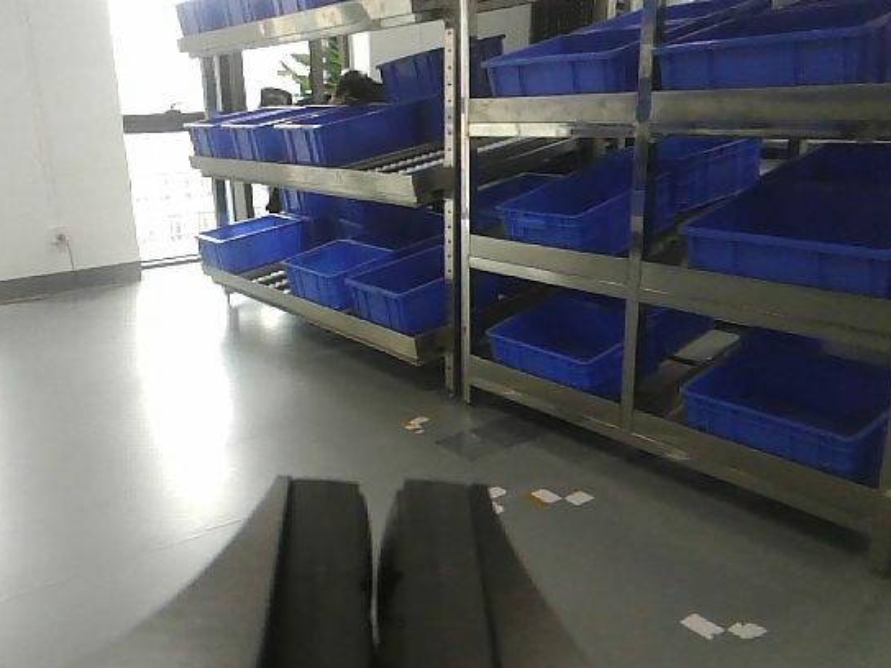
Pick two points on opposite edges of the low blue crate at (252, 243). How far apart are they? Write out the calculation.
Physical size ~ 48.7 cm
Endpoints: (202, 256), (305, 230)
Apparent size = sqrt((305 - 202)**2 + (256 - 230)**2) = 106 px
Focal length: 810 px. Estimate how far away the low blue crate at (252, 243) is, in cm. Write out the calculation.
Distance from the camera = focal length * physical size / apparent size = 810 * 48.7 / 106 = 372.1 cm
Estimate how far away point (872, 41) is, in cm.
146.6
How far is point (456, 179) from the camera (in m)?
2.369
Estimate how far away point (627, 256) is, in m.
2.092
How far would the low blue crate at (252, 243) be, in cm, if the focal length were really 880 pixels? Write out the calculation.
Distance from the camera = focal length * physical size / apparent size = 880 * 48.7 / 106 = 404.3 cm
